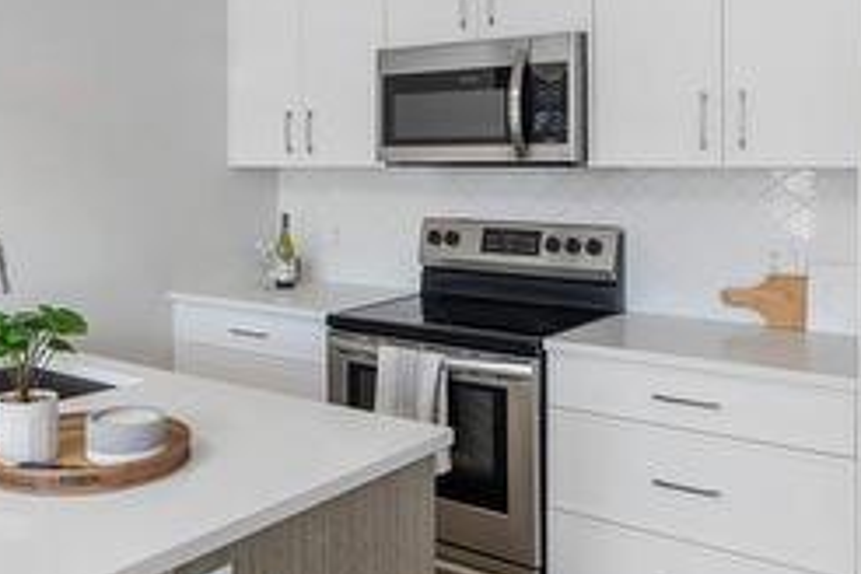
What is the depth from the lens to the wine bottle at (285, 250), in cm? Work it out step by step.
Edge pixels: (286, 212), (286, 289)
Actual size across the view ~ 31.0 cm
Apparent size = 289 - 212 = 77 px
Focal length ~ 980 px
Depth = focal length * actual size / apparent size = 980 * 31.0 / 77 = 394.5 cm
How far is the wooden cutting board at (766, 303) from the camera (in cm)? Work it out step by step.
Edge pixels: (719, 298), (809, 298)
Actual size across the view ~ 26.0 cm
Apparent size = 809 - 719 = 90 px
Depth = focal length * actual size / apparent size = 980 * 26.0 / 90 = 283.1 cm
